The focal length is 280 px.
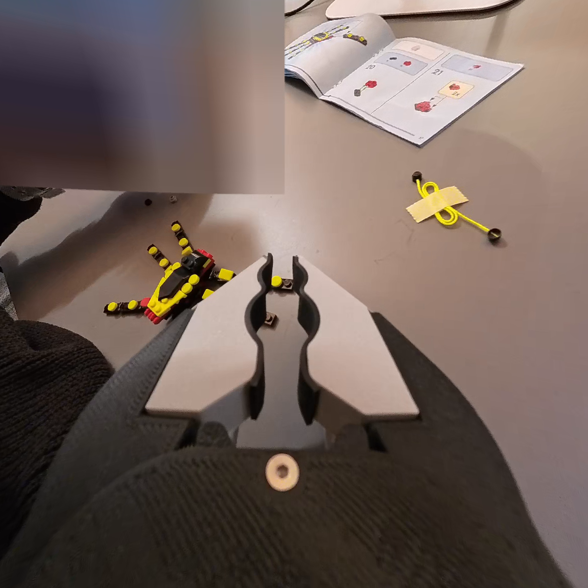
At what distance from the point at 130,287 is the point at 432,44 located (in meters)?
0.363

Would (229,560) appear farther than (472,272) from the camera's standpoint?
No

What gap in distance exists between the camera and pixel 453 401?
0.226 ft

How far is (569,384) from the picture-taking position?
0.130 meters

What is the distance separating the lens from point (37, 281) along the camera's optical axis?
297 mm

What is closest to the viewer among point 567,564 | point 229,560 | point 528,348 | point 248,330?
point 229,560

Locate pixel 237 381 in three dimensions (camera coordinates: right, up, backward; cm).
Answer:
(-1.5, -2.2, -7.1)

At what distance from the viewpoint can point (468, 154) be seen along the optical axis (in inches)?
7.74

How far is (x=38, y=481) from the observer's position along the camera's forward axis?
0.498 ft

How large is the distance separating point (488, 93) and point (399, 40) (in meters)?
0.130

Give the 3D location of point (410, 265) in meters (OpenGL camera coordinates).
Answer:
(0.072, 0.019, -0.176)

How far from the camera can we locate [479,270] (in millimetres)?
162

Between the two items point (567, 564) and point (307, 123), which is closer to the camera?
point (567, 564)

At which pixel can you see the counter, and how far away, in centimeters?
(418, 309), 16.3 centimeters

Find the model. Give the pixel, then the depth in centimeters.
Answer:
(176, 287), 19.9 centimeters

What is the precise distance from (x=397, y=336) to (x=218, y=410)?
0.055 m

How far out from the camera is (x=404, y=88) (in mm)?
244

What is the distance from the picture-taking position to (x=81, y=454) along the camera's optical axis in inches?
2.20

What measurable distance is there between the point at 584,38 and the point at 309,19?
318 mm

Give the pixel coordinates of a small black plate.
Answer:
(271, 318)

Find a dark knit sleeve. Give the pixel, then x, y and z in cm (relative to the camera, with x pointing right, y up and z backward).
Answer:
(9, 379), at (-17.8, -5.3, -16.8)
